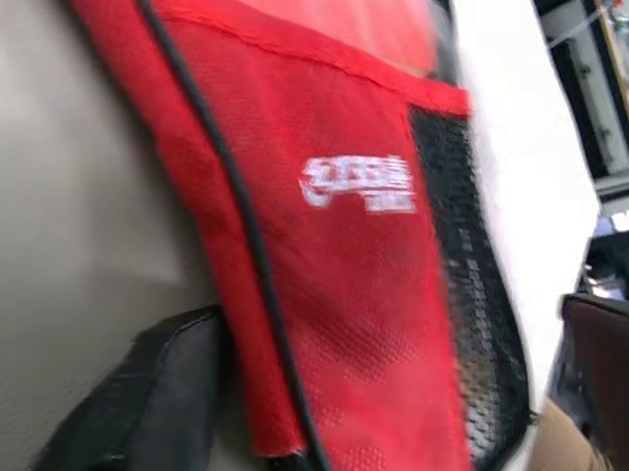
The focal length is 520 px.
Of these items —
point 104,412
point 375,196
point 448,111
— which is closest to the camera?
point 104,412

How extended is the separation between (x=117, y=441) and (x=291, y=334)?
40 millimetres

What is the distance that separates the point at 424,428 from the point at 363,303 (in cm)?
3.5

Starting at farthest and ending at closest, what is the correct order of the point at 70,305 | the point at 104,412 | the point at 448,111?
the point at 448,111 > the point at 70,305 > the point at 104,412

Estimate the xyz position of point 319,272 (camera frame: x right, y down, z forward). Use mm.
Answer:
(1, 8, 105)

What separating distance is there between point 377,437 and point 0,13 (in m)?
0.103

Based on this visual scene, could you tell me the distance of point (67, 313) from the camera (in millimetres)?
87

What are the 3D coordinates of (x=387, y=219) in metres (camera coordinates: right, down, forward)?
(0.019, -0.004, 0.131)

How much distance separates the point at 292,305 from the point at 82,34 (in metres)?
0.063

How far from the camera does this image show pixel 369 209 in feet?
0.411

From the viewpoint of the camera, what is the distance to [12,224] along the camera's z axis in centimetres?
8.5

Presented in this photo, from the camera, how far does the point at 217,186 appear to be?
96 millimetres

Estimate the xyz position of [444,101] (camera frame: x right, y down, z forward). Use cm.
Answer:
(4.5, -4.7, 18.1)

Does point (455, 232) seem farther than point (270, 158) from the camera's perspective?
Yes

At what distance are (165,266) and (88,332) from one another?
0.059ft

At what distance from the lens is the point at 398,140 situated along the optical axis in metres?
0.148

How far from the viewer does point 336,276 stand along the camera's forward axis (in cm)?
10.8

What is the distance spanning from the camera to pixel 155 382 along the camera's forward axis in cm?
6.9

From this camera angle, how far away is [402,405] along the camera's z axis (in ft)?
0.376

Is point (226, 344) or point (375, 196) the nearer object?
point (226, 344)

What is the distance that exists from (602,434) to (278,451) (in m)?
0.057

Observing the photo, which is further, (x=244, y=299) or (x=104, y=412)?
(x=244, y=299)

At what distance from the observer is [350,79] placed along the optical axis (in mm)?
137
